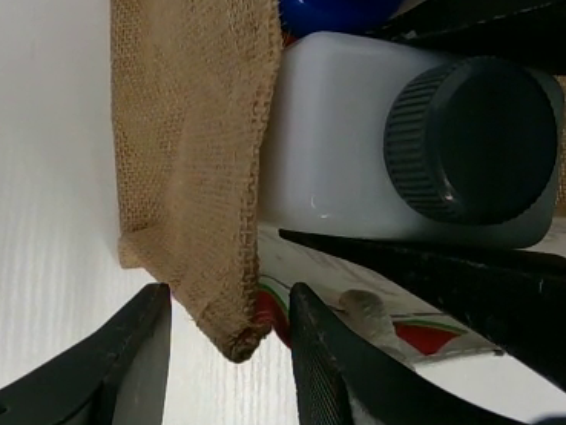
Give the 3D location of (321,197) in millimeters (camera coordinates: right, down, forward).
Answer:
(8, -3, 136)

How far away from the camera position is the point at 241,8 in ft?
0.479

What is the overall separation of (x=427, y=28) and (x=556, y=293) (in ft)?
0.220

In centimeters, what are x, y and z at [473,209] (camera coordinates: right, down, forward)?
(3.9, -0.1, 12.9)

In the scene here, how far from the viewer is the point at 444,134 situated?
0.127 m

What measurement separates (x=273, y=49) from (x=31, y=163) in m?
0.164

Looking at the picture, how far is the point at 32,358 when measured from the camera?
0.853 feet

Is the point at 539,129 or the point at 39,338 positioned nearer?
the point at 539,129

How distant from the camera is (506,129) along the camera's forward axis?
0.132m

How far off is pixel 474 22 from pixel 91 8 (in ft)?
0.624

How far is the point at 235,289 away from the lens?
0.139 metres

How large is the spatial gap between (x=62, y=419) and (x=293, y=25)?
119 mm

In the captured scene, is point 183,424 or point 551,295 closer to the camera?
point 551,295

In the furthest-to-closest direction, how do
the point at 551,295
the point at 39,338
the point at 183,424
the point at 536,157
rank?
the point at 183,424 → the point at 39,338 → the point at 536,157 → the point at 551,295

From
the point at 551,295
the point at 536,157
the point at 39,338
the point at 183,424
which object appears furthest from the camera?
the point at 183,424

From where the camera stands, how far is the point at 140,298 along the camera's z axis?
12.9 cm

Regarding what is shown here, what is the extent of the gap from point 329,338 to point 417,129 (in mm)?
50

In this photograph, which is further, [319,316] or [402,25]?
[402,25]

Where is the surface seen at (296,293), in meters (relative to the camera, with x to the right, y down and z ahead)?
(0.003, 0.018, 0.133)

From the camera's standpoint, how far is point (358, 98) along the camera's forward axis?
0.447ft

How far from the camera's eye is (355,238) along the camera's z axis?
15.6 centimetres

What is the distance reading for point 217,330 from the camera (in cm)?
14.6

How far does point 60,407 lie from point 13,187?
8.13 inches
